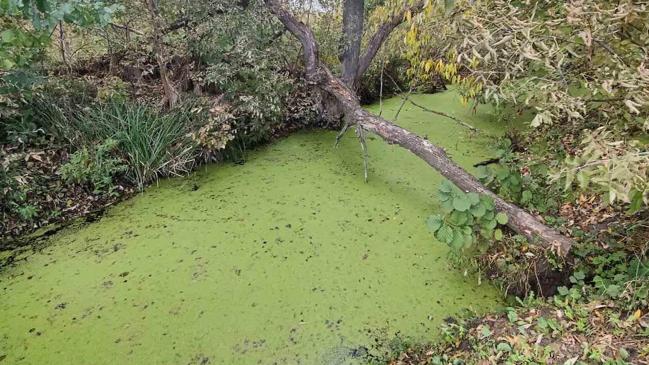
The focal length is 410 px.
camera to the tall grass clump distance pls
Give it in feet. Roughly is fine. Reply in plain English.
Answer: The camera sees the tall grass clump at a depth of 12 feet.
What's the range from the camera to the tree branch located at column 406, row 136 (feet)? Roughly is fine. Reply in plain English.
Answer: The depth at the tree branch located at column 406, row 136 is 12 feet.
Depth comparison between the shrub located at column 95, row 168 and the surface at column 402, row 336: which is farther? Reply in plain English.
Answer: Checking the shrub located at column 95, row 168 against the surface at column 402, row 336, the farther from the camera turns out to be the shrub located at column 95, row 168.
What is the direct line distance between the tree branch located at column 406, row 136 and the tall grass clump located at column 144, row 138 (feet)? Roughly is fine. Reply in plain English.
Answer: The direct distance between the tree branch located at column 406, row 136 and the tall grass clump located at column 144, row 138 works out to 8 feet.
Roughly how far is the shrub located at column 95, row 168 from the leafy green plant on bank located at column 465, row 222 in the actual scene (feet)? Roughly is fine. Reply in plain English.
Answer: The 3D distance between the shrub located at column 95, row 168 and the leafy green plant on bank located at column 465, row 222 comes to 10 feet.
